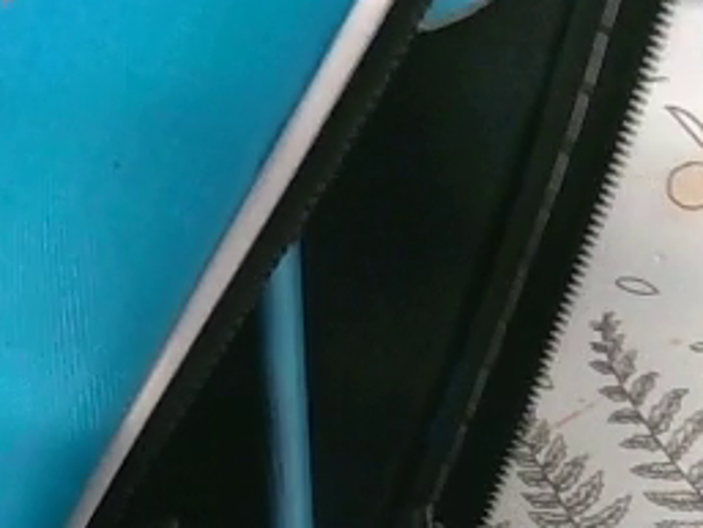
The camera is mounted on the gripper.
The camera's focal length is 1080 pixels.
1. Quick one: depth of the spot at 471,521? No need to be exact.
Roughly 20 cm.
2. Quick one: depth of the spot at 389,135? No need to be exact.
Roughly 19 cm.
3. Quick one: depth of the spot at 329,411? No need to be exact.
Roughly 19 cm.
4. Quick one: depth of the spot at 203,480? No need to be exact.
Roughly 19 cm.
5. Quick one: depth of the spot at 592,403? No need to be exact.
Roughly 19 cm.
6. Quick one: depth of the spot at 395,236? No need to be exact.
Roughly 19 cm.
